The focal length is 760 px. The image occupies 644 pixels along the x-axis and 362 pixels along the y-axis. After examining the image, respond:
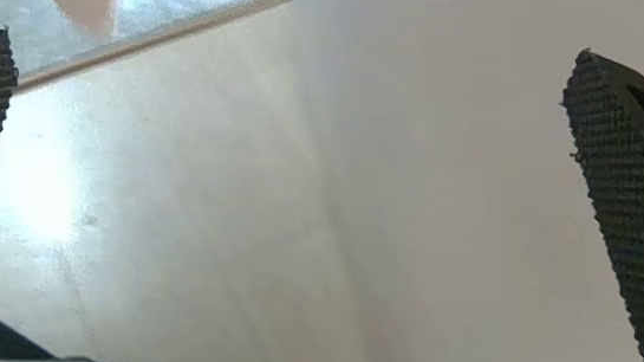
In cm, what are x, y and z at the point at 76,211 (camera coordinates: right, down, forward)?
(-37.4, 4.6, 112.8)

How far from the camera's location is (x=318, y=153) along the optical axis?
1214mm

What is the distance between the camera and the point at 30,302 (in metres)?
1.05

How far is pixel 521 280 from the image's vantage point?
584 millimetres

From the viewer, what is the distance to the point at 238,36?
52.44 inches

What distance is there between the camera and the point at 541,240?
21.43 inches

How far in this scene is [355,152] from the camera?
3.272 feet

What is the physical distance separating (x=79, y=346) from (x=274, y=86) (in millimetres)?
522

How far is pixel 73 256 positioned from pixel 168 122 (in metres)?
0.27

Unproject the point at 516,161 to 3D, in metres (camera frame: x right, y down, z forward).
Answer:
(0.133, -0.015, 0.557)

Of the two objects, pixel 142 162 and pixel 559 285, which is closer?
pixel 559 285

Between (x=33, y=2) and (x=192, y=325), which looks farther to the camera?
(x=33, y=2)

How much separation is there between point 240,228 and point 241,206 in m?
0.04

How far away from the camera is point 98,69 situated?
4.171 ft

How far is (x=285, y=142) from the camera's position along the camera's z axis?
121.8 cm

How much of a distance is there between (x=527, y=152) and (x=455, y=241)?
7.08 inches

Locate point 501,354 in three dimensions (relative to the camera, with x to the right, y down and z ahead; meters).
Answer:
(0.139, 0.136, 0.647)

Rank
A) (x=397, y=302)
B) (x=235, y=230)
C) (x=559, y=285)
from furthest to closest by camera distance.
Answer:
(x=235, y=230), (x=397, y=302), (x=559, y=285)

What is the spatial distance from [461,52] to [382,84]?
0.22 meters

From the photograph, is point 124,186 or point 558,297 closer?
point 558,297

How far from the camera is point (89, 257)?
1.09m

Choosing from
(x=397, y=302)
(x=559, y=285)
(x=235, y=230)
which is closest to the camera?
(x=559, y=285)

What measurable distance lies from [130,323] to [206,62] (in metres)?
0.48
